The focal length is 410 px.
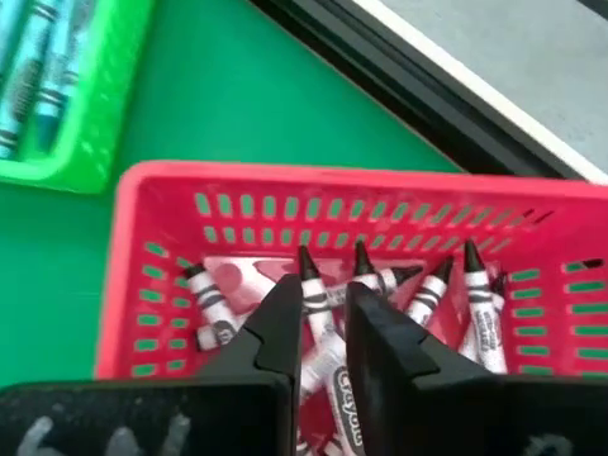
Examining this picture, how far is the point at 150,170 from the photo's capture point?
108 mm

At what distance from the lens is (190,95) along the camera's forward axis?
0.181 metres

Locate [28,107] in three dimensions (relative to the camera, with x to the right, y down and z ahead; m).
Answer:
(-0.123, -0.054, 0.175)

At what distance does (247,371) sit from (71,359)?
0.116 meters

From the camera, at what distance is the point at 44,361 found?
14.2cm

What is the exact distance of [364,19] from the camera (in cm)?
18.6

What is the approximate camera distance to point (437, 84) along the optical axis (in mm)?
183

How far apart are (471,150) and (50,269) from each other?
17.8cm

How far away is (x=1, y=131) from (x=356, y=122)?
0.496ft

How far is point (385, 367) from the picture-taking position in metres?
0.072

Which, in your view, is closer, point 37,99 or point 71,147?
point 71,147

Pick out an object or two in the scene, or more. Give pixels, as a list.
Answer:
- white-wrapped crayon [317,332]

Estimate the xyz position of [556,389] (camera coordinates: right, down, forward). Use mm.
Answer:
(22, 14, 37)

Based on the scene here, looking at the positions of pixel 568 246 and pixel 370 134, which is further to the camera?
pixel 370 134

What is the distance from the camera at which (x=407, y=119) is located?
7.37 inches

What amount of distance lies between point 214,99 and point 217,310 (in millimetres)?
95

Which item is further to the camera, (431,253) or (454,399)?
(431,253)

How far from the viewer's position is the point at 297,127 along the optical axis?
0.598 ft
